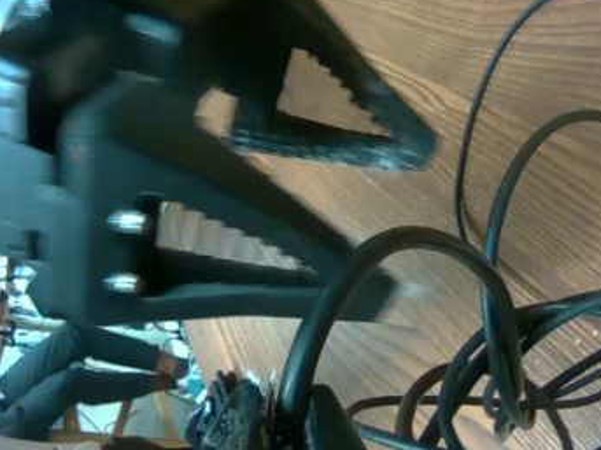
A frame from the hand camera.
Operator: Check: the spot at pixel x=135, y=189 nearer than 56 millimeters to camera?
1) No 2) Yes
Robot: 1)
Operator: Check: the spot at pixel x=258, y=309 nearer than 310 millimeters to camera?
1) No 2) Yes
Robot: 2)
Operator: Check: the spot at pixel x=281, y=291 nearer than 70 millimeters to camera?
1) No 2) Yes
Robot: 1)
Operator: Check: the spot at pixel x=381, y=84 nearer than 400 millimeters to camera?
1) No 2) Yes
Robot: 2)
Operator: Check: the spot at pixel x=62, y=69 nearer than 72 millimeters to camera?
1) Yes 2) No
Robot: 2)
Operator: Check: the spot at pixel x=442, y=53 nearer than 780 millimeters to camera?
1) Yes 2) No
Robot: 1)
